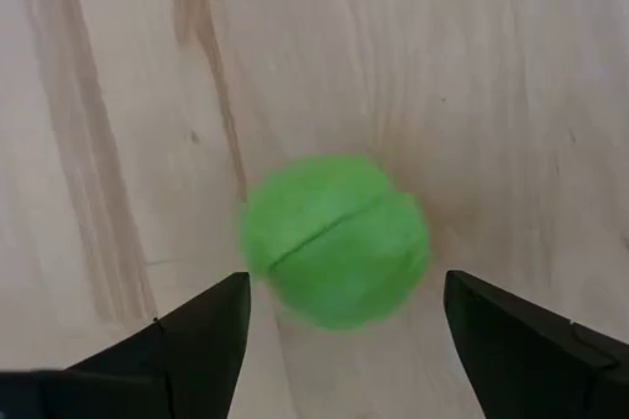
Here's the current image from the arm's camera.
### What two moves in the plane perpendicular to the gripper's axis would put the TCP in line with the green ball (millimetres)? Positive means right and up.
-3, +15

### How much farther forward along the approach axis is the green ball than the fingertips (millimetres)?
6

